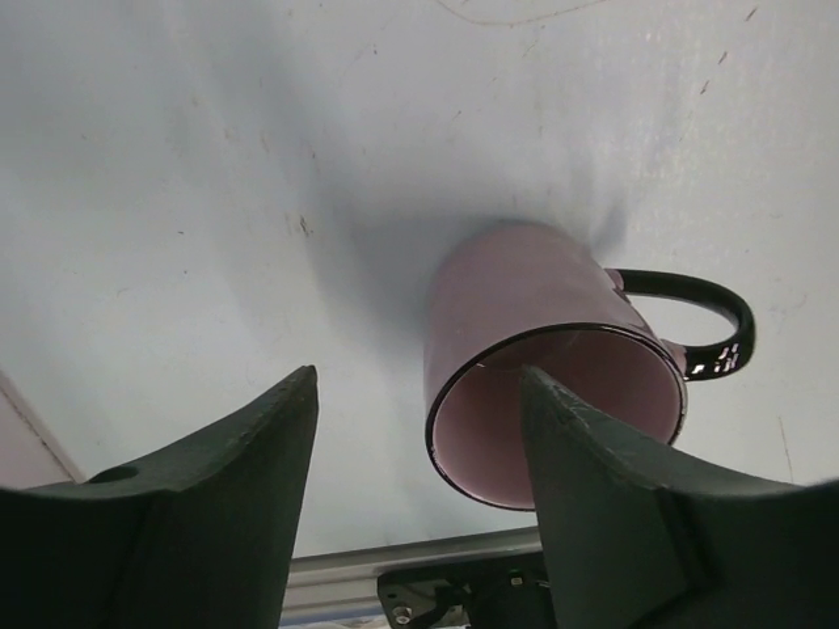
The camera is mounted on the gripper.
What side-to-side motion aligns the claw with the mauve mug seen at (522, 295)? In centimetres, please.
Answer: Best guess: 3.5 cm to the right.
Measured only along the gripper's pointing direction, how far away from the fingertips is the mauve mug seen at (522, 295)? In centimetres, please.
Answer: About 3.5 cm along the axis.
